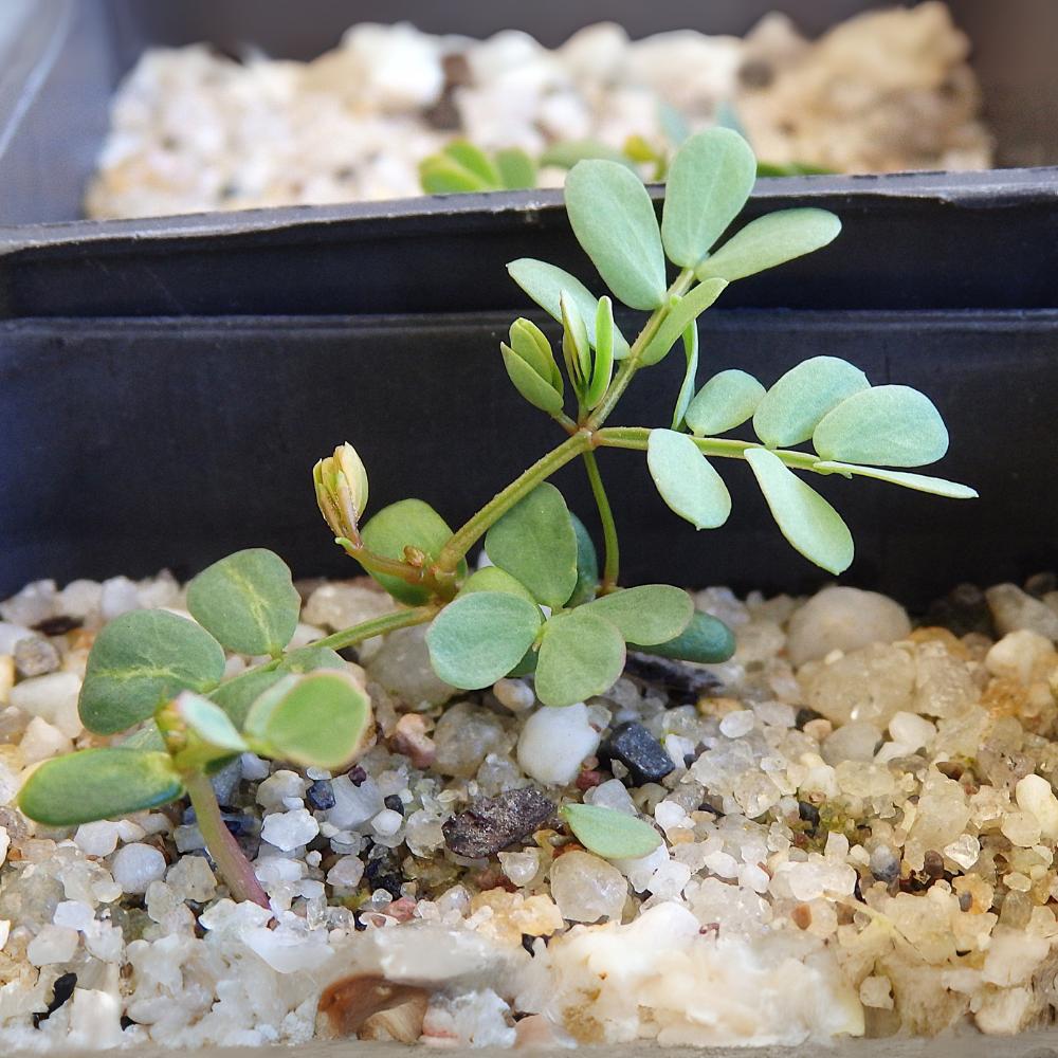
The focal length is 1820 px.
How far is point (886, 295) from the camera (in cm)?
11.9
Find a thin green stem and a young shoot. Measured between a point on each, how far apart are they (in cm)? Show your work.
Thin green stem: pixel (705, 445), depth ≈ 10.4 cm
Young shoot: pixel (515, 528), depth ≈ 10.9 cm
Difference in the image plane ≈ 1.2 cm
Depth difference = 10.9 - 10.4 = 0.5 cm
Straight-line distance = √(difference in the image plane² + depth difference²) = √(1.2² + 0.5²) = 1.3 cm
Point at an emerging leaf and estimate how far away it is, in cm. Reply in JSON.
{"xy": [98, 786], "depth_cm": 9.3}
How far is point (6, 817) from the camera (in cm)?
10.9
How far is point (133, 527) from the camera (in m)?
0.129
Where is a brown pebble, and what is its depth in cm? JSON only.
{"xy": [366, 1004], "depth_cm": 9.9}
